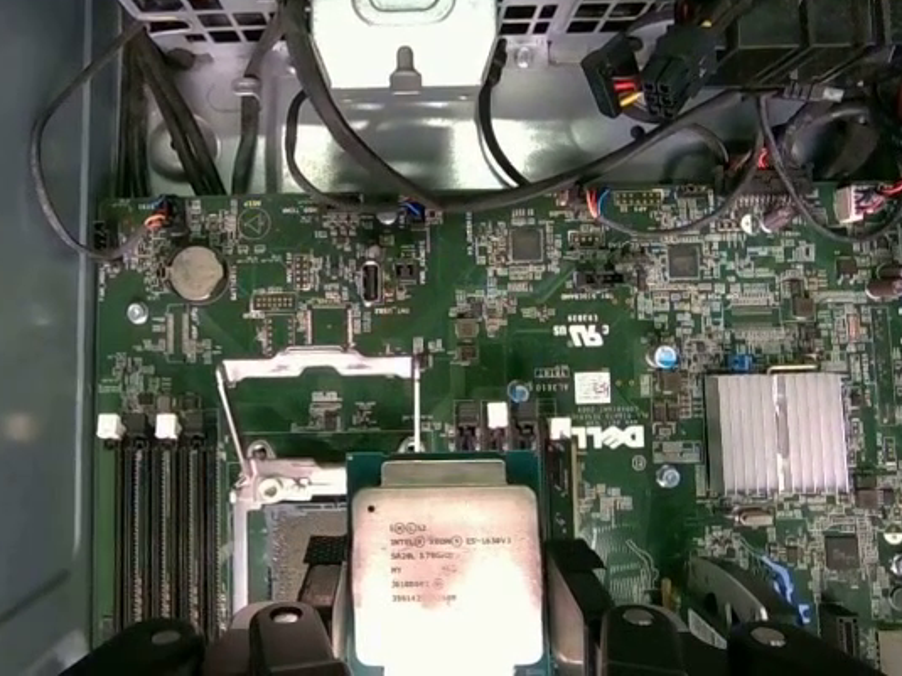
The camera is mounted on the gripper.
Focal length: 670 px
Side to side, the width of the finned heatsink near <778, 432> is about 1.8 inches.
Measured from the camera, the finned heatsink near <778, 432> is 9.1 inches away.
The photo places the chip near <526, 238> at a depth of 9.8 inches.
